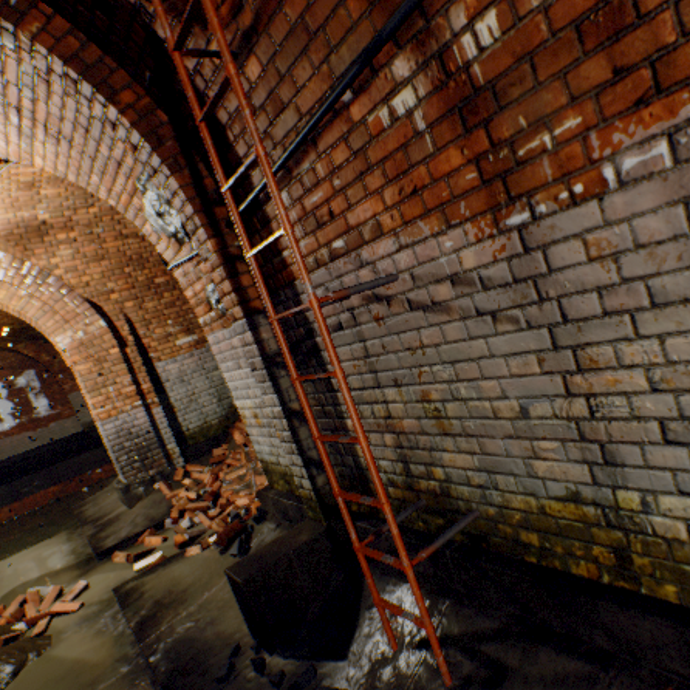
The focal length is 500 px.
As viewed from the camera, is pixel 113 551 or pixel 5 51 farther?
pixel 113 551

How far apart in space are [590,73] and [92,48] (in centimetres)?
293

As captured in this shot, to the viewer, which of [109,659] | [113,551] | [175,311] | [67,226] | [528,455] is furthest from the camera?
[175,311]

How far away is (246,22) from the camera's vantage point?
2.38m

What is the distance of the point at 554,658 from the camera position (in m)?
1.92

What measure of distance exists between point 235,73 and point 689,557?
245cm

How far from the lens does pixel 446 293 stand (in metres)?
2.11

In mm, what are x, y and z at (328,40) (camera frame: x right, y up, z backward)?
(-49, 1226, -2090)

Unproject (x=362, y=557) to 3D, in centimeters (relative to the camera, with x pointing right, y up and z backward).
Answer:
(10, -111, -253)

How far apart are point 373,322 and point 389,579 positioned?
1.60 metres

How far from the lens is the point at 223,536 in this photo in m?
4.60

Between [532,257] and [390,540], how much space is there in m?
2.08

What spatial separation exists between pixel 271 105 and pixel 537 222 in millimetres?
1565

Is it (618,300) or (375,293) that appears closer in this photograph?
(618,300)

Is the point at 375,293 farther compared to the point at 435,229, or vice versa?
the point at 375,293

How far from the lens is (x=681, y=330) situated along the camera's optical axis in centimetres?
136

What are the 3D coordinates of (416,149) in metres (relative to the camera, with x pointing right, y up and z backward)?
(0.29, 0.77, -1.96)

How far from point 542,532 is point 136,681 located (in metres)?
3.30

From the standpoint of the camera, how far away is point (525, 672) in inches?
77.7

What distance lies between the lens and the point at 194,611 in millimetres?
4194

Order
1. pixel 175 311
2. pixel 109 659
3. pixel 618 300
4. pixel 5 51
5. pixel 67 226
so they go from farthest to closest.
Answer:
1. pixel 175 311
2. pixel 67 226
3. pixel 109 659
4. pixel 5 51
5. pixel 618 300

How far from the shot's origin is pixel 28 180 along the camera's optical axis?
648 cm

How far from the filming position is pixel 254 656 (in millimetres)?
3239
